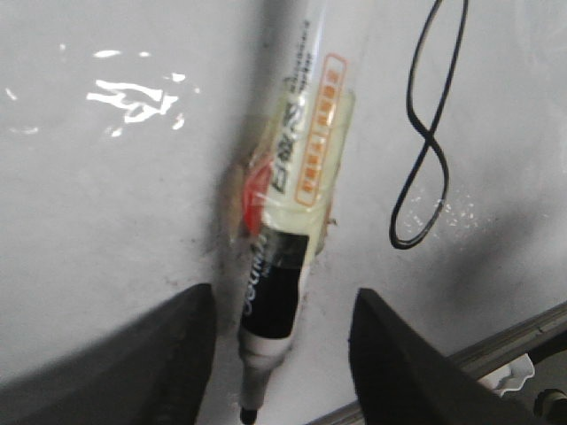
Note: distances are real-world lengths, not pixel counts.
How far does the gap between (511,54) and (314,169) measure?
10.1 centimetres

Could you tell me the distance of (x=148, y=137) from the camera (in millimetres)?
98

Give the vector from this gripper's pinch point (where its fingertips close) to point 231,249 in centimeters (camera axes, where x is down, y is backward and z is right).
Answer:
(-1.8, -0.2, -1.4)

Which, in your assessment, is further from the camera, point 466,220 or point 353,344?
point 466,220

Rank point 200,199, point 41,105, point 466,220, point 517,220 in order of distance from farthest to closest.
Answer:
point 517,220
point 466,220
point 200,199
point 41,105

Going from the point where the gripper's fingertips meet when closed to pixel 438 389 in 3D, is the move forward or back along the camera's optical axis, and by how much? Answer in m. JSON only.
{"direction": "back", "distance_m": 0.044}

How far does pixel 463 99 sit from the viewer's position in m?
0.150

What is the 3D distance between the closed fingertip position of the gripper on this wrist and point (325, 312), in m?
0.034

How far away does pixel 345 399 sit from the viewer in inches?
6.57

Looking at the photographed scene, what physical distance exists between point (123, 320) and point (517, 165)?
0.520 feet

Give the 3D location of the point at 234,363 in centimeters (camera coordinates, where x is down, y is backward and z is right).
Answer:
(5.1, -13.2, -1.5)

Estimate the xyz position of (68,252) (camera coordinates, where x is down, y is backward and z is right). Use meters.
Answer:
(0.013, -0.097, -0.048)

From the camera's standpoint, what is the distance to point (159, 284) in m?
0.111

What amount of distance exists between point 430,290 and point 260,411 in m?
0.079

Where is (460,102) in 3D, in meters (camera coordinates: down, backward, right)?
(-0.032, -0.149, 0.060)

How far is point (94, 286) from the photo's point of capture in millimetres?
103

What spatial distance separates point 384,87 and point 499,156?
0.069m

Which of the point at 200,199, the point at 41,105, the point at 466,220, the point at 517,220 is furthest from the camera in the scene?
the point at 517,220

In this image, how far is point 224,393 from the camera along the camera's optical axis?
5.28 inches

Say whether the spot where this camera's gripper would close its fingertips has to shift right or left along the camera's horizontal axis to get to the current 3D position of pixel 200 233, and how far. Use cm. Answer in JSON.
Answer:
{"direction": "left", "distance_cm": 2.1}

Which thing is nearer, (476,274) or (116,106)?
(116,106)

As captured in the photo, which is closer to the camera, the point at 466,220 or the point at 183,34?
the point at 183,34

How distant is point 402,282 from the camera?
0.535 feet

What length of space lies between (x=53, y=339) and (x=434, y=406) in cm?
8.3

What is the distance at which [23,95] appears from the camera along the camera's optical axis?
8.5cm

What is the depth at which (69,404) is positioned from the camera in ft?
0.211

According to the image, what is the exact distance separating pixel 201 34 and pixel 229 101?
1.6 cm
